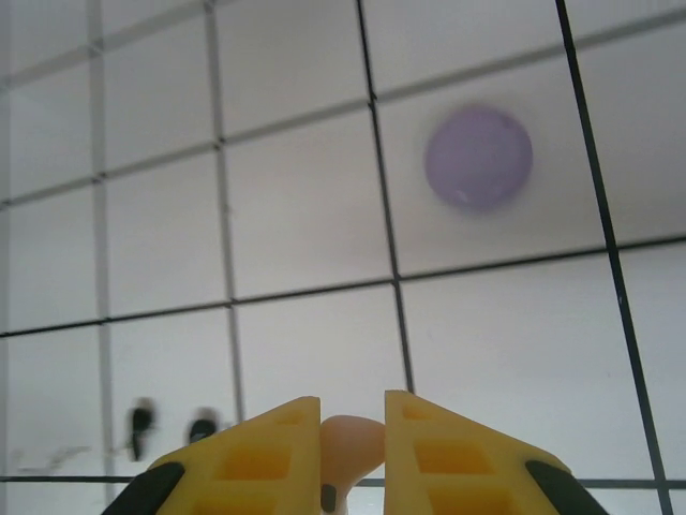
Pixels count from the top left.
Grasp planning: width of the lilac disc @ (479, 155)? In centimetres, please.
Somewhere near 4.9 centimetres.
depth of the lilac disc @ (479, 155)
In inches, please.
Approximately 7.6 inches.
